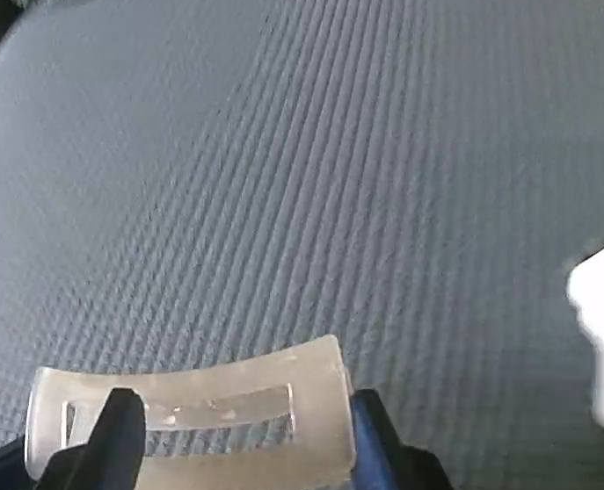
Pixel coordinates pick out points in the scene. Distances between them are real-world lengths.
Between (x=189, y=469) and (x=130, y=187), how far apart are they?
0.539 ft

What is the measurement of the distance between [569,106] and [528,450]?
15.6cm

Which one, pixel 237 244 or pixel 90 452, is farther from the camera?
pixel 237 244

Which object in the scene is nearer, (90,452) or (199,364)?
(90,452)

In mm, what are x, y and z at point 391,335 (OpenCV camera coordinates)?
(33, 33, 193)

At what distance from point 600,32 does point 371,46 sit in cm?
13.1

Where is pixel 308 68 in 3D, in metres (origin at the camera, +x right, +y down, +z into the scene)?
(0.004, -0.092, 0.272)

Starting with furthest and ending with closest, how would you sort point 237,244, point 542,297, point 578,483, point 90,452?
point 237,244 → point 542,297 → point 578,483 → point 90,452

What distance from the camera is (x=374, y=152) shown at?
0.23 m

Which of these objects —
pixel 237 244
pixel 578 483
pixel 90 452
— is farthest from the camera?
pixel 237 244

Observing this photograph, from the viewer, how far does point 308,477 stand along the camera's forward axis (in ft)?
0.42

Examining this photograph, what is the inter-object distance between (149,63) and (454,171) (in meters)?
0.20

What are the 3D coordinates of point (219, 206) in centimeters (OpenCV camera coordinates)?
(-3.7, -1.7, 23.9)

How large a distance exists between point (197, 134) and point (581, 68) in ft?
0.66

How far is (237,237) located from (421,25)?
0.511 ft

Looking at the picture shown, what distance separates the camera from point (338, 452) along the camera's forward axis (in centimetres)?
12.7

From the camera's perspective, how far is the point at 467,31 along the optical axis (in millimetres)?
263

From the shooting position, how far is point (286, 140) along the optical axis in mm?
250

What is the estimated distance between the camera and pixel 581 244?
194 millimetres

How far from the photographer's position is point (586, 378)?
0.17 m

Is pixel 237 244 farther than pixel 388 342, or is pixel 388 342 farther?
pixel 237 244

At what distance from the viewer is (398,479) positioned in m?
0.09

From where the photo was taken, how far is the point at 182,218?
0.788 ft
